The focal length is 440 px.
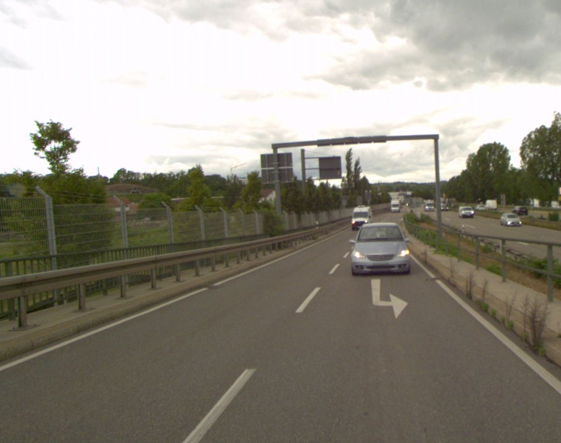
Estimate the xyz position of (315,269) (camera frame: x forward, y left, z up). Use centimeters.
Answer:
(1629, -138, -179)

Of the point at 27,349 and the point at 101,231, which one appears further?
the point at 101,231

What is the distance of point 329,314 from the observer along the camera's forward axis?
26.9 ft

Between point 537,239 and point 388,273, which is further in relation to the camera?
point 537,239

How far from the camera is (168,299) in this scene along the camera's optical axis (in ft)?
34.8

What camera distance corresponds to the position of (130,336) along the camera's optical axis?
7.67 m

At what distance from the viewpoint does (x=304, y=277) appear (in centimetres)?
1399

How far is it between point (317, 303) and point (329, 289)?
182 centimetres

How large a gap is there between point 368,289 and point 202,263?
5.38 m

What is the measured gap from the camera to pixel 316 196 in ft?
138

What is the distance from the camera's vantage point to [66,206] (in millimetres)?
11833

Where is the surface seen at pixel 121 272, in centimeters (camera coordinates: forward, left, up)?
(977, 312, -106)

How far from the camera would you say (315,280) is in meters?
13.2

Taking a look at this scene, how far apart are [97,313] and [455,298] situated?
7.11 metres

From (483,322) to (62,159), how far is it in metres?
10.8

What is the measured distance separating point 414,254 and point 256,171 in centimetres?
1141

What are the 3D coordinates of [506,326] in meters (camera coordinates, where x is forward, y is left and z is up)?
(5.72, -3.21, -1.50)

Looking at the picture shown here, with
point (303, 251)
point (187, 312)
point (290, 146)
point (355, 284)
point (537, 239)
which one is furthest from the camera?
point (537, 239)

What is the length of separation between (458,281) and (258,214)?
14.9 metres

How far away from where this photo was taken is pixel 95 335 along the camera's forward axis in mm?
7872

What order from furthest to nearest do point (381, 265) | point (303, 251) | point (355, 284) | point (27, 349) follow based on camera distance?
point (303, 251), point (381, 265), point (355, 284), point (27, 349)

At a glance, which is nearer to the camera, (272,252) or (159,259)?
(159,259)

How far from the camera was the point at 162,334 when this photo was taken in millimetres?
7575
